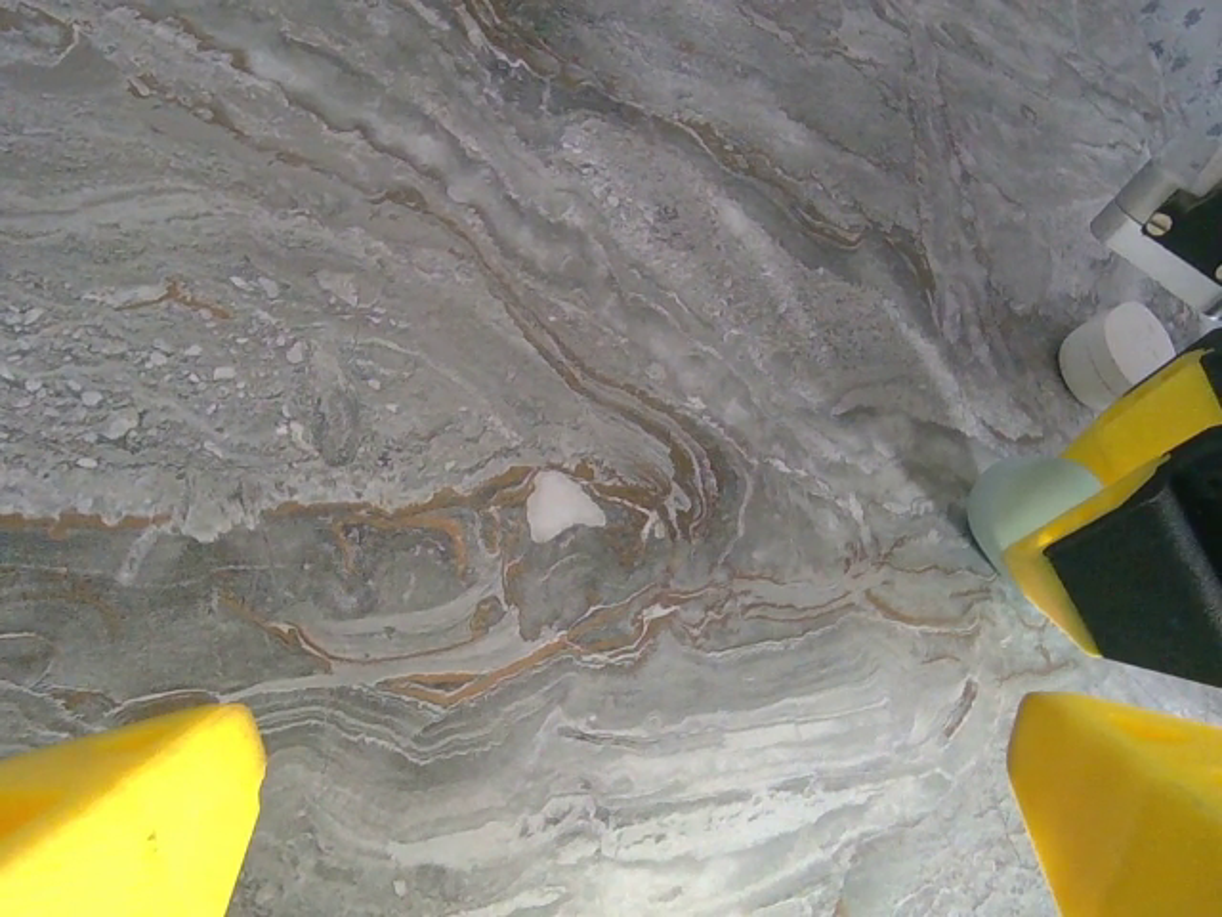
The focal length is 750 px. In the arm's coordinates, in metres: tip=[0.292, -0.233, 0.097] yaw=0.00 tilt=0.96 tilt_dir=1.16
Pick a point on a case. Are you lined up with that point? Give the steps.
Case: pixel (1022, 501)
Where the gripper would land, going straight down: (441, 756)
Error right in the image: about 0.190 m
Error up in the image: about 0.083 m
Image right, in the arm's axes = (cos(yaw), sin(yaw)) = (cos(0.00), sin(0.00)) = (1.000, 0.000)
Image up, in the arm's axes = (-sin(yaw), cos(yaw)) = (0.000, 1.000)
Move = error right * image right + error up * image up = 0.190 * (1.000, 0.000) + 0.083 * (0.000, 1.000) = (0.190, 0.083) m
Target = tip + move = (0.292, -0.233) + (0.190, 0.083) = (0.482, -0.150) m
Distance to move = sqrt(0.190^2 + 0.083^2) = 0.207 m
Lined up (within 0.02 m)? 0.207 >= 0.02, so no
